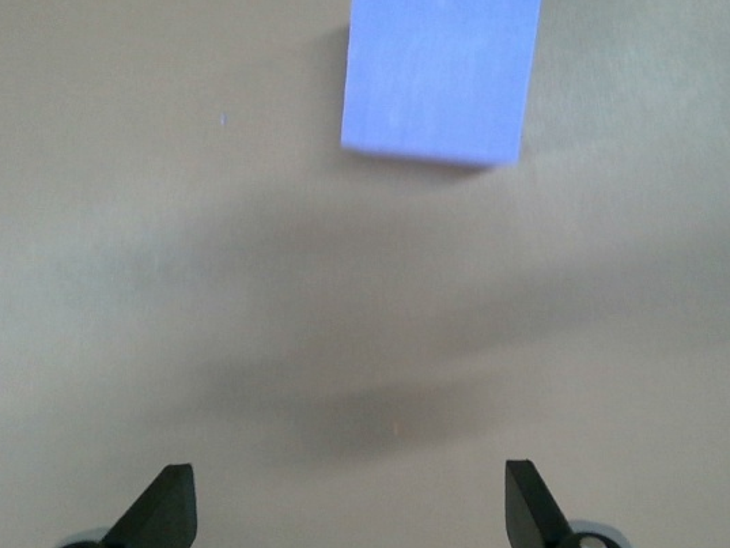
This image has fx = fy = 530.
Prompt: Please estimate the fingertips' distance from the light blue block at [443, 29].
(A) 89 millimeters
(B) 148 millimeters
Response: B

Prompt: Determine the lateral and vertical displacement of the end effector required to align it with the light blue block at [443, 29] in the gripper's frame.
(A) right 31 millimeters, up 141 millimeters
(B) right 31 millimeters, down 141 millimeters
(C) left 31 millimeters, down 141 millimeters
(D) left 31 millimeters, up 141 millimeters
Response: A

